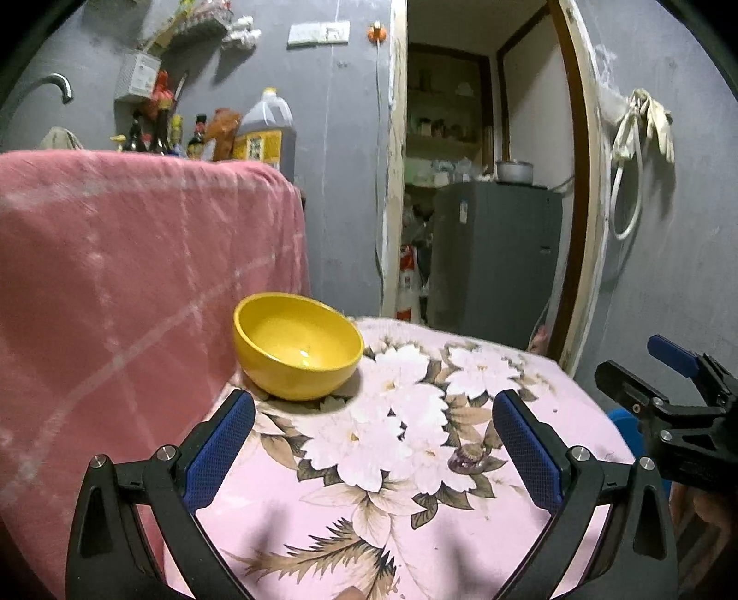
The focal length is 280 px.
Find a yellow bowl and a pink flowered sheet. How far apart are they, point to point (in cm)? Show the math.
Yellow bowl: pixel (298, 349), depth ≈ 33.9 cm
Pink flowered sheet: pixel (388, 486), depth ≈ 18.7 cm
Gap in the image plane ≈ 13.4 cm
Depth gap = 33.9 - 18.7 = 15.2 cm
Straight-line distance = sqrt(gap in the image plane^2 + depth gap^2) = sqrt(13.4^2 + 15.2^2) = 20.3 cm
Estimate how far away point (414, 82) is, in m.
1.550
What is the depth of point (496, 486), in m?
0.189
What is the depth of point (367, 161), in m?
0.643
